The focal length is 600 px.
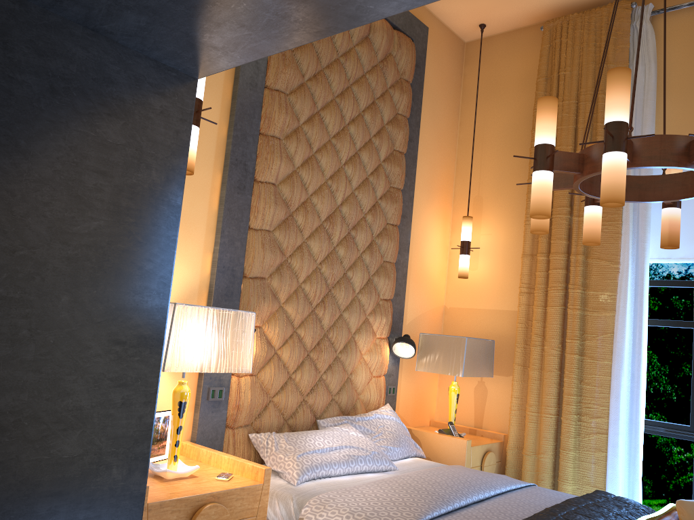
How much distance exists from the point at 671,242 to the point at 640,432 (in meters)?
1.80

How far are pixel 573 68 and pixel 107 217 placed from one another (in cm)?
421

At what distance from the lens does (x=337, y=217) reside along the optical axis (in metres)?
4.14

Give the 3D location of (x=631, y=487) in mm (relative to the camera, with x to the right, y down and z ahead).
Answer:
(1976, 1492, 4176)

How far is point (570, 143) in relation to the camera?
4.67 m

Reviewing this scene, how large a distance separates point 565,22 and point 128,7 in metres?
4.32

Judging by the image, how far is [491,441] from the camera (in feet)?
15.5

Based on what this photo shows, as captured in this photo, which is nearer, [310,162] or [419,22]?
[310,162]

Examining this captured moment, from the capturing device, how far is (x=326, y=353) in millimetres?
4051

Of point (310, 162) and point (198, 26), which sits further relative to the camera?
point (310, 162)

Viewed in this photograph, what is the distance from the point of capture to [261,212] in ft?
11.8

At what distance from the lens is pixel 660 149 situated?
93.8 inches

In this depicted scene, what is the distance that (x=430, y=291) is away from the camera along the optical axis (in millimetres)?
5240

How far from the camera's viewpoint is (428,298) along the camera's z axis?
205 inches

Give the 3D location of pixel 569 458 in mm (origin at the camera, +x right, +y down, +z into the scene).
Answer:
(1603, 1341, 4327)

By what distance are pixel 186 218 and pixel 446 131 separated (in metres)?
2.94

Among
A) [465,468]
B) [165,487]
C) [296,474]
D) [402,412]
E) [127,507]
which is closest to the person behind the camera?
[127,507]

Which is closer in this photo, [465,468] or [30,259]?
[30,259]

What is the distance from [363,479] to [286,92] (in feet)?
7.90

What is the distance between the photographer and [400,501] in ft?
9.61

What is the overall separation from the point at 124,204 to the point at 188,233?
1655mm

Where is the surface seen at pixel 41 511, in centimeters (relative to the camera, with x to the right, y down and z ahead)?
(-77, 61, 152)

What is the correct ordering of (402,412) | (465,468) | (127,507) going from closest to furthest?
(127,507) < (465,468) < (402,412)
